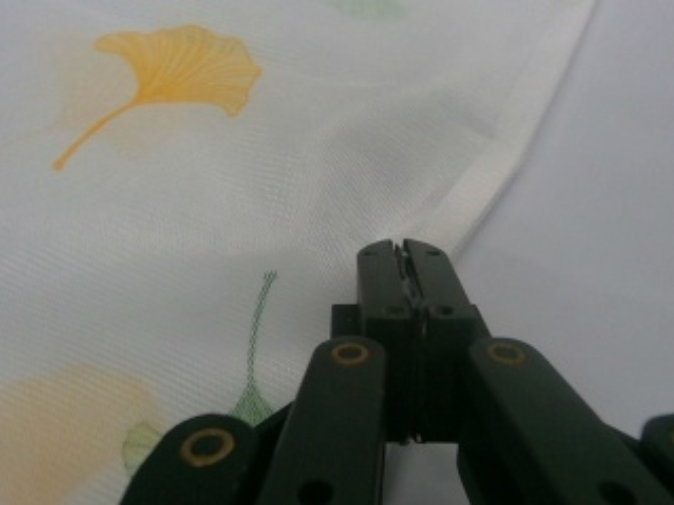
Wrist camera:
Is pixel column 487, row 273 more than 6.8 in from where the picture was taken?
No
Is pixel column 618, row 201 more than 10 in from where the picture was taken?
No
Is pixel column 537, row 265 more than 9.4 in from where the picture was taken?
No
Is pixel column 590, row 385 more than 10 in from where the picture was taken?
No
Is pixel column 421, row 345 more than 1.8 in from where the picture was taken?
Yes
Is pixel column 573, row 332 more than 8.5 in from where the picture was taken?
No
